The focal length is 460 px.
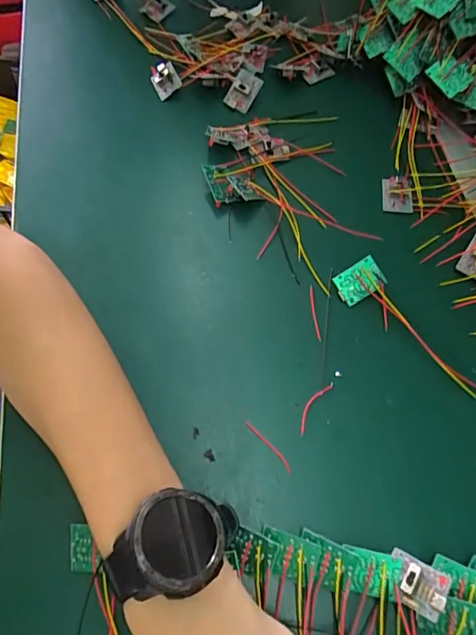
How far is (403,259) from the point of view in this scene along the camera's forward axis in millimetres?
389

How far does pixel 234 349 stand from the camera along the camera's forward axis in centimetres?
34.9

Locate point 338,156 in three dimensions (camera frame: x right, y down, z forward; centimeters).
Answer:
(9.5, -15.2, 43.7)

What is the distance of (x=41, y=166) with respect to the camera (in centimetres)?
42.8

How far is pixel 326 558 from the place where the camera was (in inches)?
10.80

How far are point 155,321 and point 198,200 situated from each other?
0.393 feet

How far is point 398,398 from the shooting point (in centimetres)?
33.7

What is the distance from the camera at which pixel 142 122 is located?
0.45 metres

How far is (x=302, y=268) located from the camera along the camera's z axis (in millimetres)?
379

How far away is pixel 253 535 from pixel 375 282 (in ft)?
0.67

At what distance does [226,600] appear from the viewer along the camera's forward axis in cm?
22.6

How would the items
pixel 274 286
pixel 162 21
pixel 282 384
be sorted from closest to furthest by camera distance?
pixel 282 384, pixel 274 286, pixel 162 21

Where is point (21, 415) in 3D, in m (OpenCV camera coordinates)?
(-0.132, 0.060, 0.283)

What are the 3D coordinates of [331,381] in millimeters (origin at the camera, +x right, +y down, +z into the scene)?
(68, 47, 337)

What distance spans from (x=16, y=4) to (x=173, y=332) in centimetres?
124.1

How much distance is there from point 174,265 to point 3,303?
0.14m

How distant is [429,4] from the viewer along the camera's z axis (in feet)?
1.36

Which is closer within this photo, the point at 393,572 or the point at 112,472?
the point at 112,472

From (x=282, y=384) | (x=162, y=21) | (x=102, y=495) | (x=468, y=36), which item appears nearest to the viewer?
(x=102, y=495)

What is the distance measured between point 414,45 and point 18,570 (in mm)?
529

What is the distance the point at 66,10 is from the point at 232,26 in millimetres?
199

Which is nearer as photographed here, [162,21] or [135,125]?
[135,125]

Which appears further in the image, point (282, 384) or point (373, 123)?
point (373, 123)
